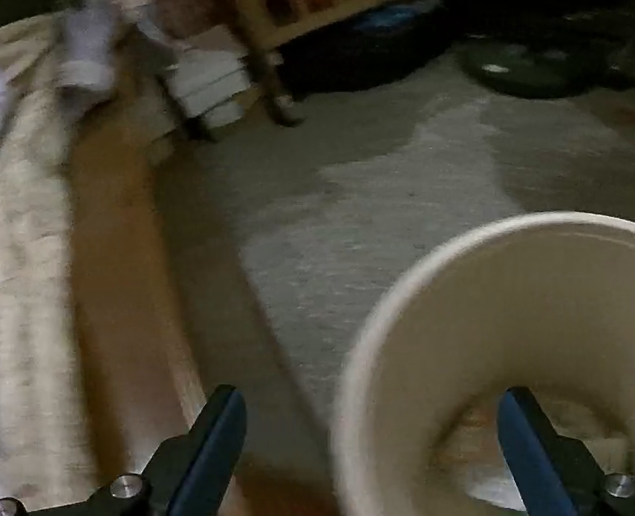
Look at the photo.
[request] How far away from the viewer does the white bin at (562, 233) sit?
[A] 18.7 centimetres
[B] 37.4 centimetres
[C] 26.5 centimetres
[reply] C
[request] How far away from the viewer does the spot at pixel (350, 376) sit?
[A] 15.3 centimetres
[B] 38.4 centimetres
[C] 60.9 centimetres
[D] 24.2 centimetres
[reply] D
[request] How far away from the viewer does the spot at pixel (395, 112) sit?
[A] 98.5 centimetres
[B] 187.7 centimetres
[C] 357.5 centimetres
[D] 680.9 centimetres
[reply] A
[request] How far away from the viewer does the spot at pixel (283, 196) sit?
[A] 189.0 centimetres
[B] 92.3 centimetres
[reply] B
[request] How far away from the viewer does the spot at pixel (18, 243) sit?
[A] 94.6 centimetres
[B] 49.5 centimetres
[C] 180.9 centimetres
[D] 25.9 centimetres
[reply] D
